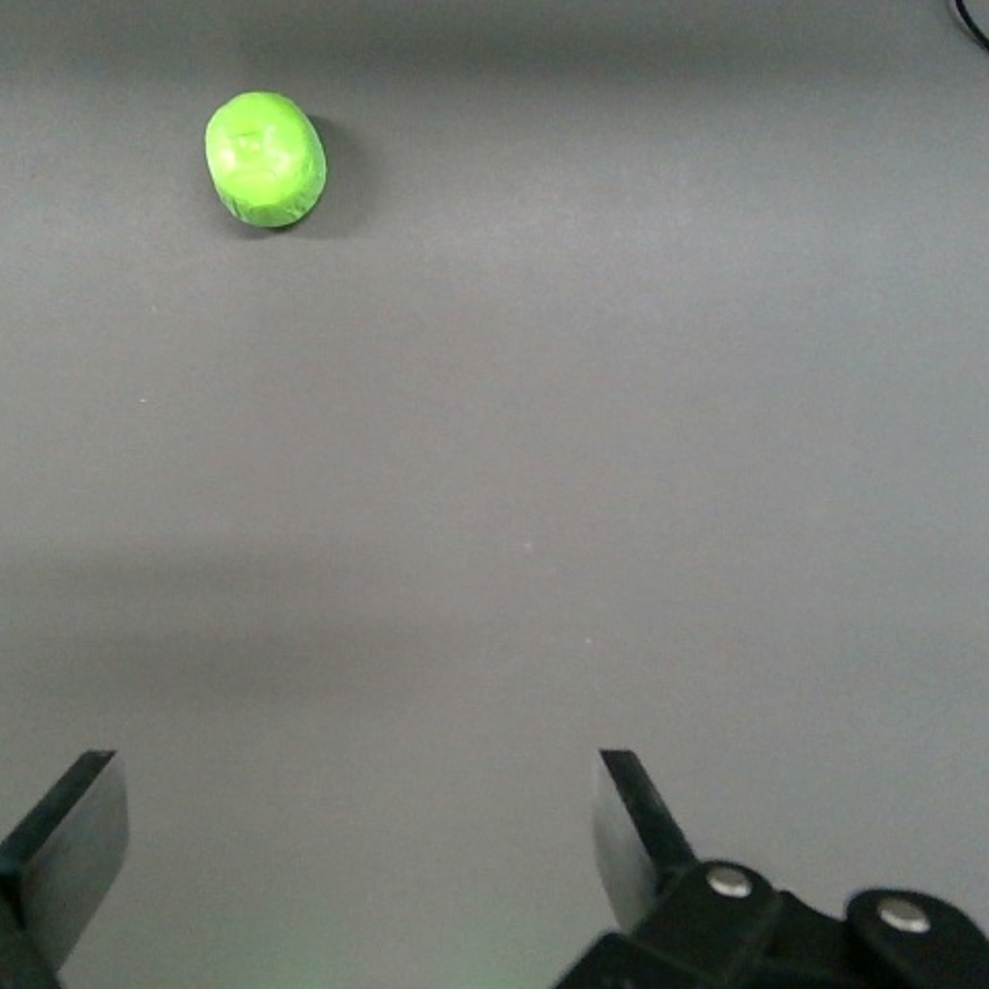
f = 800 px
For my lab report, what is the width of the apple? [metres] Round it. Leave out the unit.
0.07
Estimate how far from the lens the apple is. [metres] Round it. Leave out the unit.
0.46
